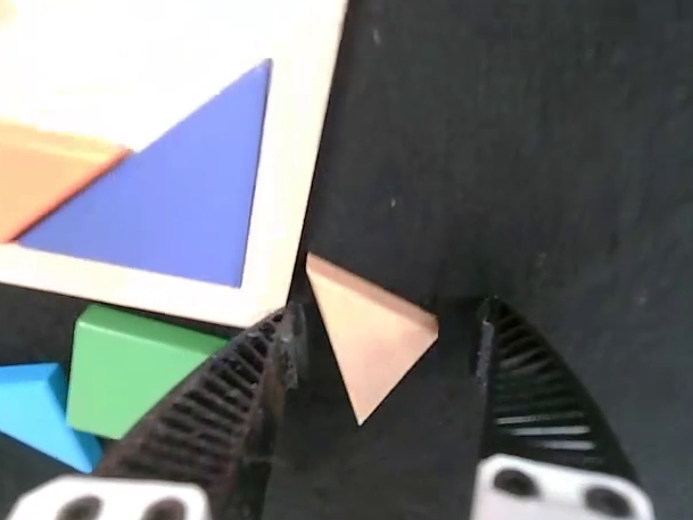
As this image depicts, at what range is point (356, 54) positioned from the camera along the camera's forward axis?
0.102 meters

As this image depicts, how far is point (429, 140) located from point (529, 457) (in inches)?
2.54

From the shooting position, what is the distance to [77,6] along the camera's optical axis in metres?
0.096

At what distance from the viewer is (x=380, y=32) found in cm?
10.0

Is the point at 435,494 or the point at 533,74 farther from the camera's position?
the point at 435,494

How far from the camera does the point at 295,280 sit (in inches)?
5.02

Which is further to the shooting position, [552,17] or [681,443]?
[681,443]

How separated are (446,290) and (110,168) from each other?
0.271ft

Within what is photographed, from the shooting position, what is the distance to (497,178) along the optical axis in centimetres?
11.6

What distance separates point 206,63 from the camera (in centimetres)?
10.1

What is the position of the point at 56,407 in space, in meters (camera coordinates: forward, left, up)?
(0.141, 0.079, -0.040)

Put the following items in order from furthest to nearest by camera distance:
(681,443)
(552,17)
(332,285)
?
(681,443), (332,285), (552,17)

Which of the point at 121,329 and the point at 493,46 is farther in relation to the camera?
the point at 121,329

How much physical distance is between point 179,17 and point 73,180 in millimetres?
41

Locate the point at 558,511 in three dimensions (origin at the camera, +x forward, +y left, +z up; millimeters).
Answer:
(73, -29, -35)

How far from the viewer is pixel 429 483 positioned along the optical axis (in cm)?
16.6

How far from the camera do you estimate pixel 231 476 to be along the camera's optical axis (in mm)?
81

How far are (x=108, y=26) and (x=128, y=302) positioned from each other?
6.2 cm

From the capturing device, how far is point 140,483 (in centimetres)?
7.7

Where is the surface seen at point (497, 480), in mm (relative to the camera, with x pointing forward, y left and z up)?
(78, -22, -33)

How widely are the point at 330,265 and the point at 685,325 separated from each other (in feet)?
0.314

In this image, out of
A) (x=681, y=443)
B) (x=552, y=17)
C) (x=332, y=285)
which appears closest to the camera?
(x=552, y=17)
